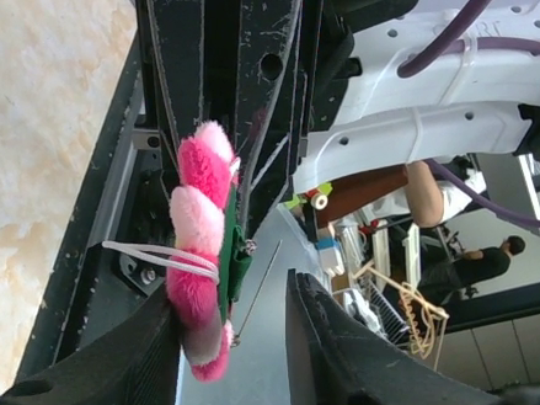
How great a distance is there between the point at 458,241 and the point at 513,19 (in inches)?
175.58

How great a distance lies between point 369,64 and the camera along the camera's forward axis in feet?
1.10

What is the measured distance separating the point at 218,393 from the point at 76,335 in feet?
0.65

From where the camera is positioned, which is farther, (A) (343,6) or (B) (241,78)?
(A) (343,6)

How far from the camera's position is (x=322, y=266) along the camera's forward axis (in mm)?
1026

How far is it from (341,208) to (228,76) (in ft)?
2.73

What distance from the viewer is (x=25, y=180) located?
0.37 metres

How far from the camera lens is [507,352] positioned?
4.03 meters

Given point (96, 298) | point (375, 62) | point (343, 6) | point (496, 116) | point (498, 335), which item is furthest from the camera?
point (498, 335)

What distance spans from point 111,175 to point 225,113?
30.6 centimetres

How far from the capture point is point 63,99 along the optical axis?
0.44m

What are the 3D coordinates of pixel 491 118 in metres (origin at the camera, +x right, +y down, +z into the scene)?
(0.173, -0.065, 0.427)

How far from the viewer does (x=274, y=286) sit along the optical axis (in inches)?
29.83

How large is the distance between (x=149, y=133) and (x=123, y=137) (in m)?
0.29

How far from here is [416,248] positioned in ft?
11.47

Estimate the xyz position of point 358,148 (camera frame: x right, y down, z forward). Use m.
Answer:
(0.070, -0.043, 0.433)

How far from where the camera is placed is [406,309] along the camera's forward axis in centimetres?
326.2

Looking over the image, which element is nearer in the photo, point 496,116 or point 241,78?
point 241,78

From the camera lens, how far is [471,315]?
4122 mm

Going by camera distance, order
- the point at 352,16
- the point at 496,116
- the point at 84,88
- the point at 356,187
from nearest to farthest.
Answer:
the point at 352,16 → the point at 496,116 → the point at 84,88 → the point at 356,187

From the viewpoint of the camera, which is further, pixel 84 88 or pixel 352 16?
pixel 84 88

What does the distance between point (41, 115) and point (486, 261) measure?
14.139ft

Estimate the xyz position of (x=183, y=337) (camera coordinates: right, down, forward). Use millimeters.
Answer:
(-21, 33, 126)
